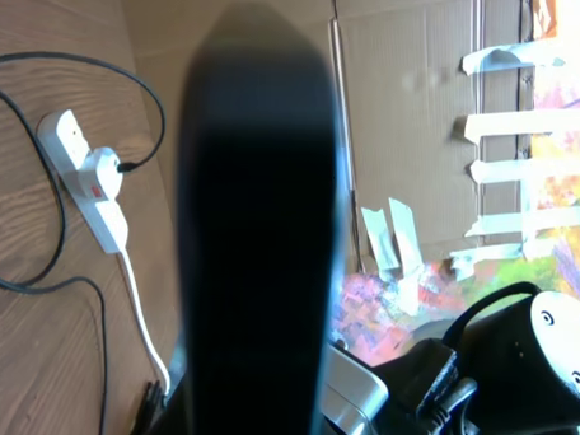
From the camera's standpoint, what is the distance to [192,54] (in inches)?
35.04

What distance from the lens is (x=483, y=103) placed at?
0.979 m

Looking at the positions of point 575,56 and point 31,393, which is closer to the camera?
point 31,393

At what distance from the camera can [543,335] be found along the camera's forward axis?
0.196 m

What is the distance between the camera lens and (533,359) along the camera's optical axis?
0.631 ft

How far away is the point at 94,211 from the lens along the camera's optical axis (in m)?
0.507

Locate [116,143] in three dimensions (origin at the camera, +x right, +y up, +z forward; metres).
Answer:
(-0.291, 0.125, 0.665)

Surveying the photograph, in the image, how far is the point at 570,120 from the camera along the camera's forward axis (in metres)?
1.013

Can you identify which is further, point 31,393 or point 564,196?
point 564,196

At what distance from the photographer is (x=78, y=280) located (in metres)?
0.467

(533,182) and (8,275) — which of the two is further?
(533,182)

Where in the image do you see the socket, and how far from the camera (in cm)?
(85, 173), 45.7 cm

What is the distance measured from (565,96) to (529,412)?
1.011m

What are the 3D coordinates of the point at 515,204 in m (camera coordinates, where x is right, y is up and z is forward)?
(0.555, 0.034, 1.076)

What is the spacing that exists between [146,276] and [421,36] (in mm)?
758

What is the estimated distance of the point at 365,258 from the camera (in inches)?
42.83

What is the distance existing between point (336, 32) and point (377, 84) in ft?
0.476

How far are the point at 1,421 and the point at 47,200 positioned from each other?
22.0cm
